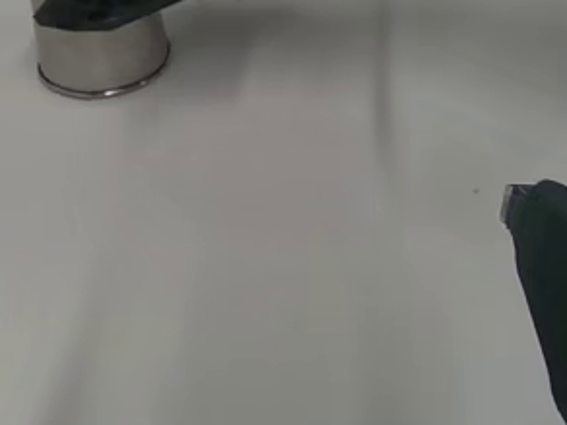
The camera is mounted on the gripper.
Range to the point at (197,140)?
It's about 27.9 centimeters away.
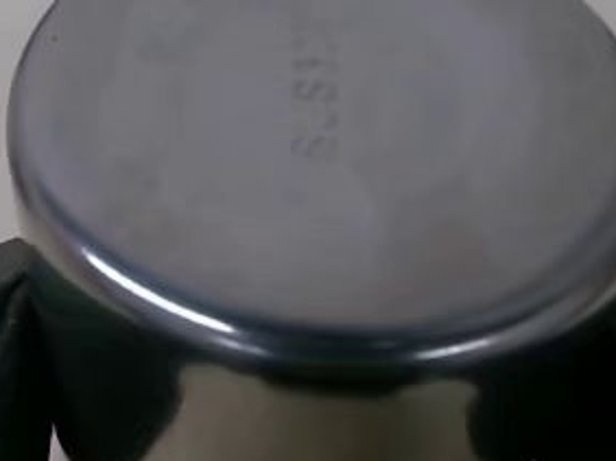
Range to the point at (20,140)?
It's about 6.2 centimeters away.
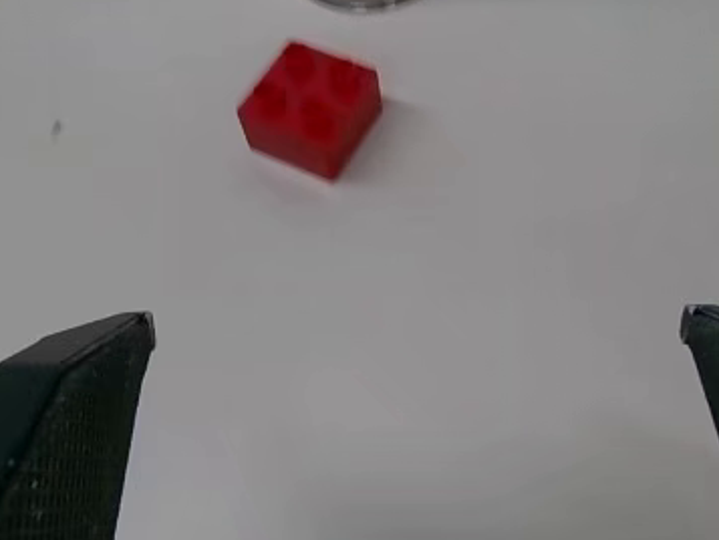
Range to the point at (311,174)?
It's about 24.0 centimeters away.
